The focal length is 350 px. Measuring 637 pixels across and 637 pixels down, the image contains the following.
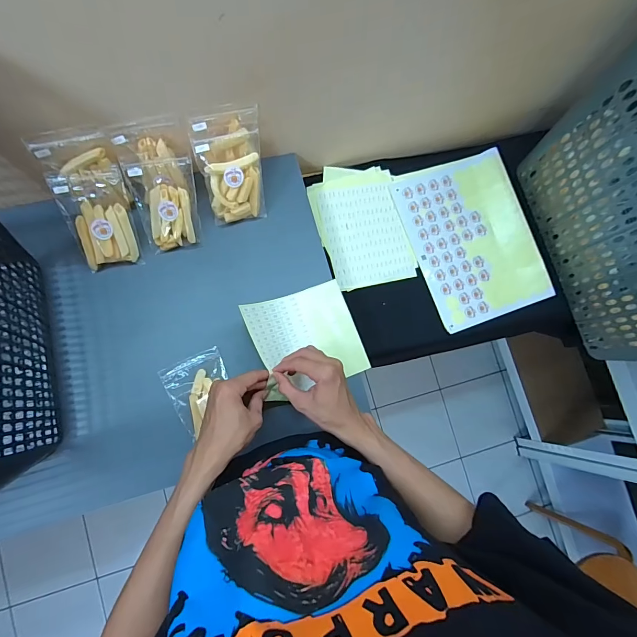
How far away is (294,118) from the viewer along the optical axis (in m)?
0.779

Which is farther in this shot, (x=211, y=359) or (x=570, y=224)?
(x=570, y=224)

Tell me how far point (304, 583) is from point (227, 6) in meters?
0.881

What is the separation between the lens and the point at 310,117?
2.549ft

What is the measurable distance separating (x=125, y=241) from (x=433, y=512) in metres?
0.584

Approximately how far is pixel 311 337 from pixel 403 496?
0.277 meters

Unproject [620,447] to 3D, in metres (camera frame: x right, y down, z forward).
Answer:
(1.209, 0.528, 1.489)

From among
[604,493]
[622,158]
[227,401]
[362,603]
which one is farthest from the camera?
[604,493]

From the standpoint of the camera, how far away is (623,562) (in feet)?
3.596

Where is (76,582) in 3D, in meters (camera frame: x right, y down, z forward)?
(-0.905, 0.985, 1.173)

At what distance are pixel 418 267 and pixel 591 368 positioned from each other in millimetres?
1237

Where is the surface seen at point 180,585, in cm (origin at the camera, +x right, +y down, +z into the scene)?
(-11.6, 22.5, 27.1)

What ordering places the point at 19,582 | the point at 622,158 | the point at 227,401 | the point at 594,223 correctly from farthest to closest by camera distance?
the point at 19,582 > the point at 594,223 > the point at 622,158 > the point at 227,401

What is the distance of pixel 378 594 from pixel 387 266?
22.73 inches

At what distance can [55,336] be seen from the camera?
1.727 feet

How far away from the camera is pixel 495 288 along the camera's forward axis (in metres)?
0.766

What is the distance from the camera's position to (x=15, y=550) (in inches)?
44.12

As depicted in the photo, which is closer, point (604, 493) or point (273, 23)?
point (273, 23)

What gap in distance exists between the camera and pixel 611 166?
61.7 cm

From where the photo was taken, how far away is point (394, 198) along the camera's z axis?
0.757 meters

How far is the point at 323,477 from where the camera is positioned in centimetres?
38.6

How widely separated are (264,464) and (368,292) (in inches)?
15.41

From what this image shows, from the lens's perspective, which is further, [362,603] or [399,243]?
[399,243]
